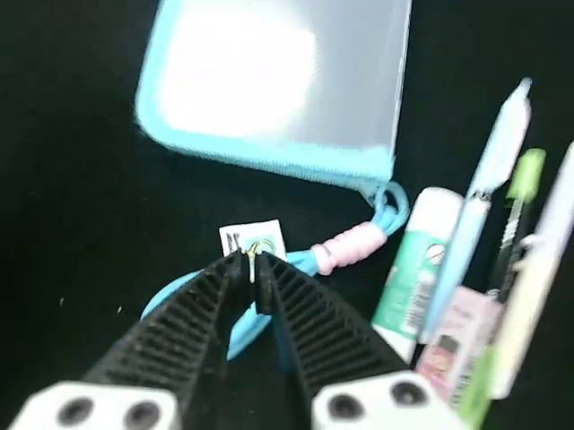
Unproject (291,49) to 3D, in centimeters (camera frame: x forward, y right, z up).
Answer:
(22.8, 0.6, 9.1)

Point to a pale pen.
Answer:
(498, 152)

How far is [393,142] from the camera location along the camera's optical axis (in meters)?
0.21

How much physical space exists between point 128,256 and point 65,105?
0.09 meters

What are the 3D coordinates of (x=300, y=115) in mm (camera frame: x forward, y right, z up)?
(221, 10, 53)

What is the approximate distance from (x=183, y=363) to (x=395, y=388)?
0.04m

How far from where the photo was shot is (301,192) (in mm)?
215

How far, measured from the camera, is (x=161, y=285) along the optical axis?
0.20m

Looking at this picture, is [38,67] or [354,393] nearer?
[354,393]

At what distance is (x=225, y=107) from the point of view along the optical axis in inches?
8.67

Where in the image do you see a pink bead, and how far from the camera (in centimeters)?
(345, 253), 20.1 centimeters

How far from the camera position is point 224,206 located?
0.698 ft

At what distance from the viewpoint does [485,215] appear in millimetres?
214

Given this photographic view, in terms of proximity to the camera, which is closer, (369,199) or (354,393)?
(354,393)

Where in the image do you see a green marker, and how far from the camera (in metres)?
(525,176), 0.213 metres

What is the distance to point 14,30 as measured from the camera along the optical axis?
226 mm

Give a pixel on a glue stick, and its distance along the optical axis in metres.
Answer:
[413,260], 0.195 metres

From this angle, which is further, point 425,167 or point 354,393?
point 425,167

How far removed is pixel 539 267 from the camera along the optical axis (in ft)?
0.66

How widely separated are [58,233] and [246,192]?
0.10 meters

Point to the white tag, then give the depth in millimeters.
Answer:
[252,236], 209 millimeters

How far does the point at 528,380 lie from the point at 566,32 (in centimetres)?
19.5
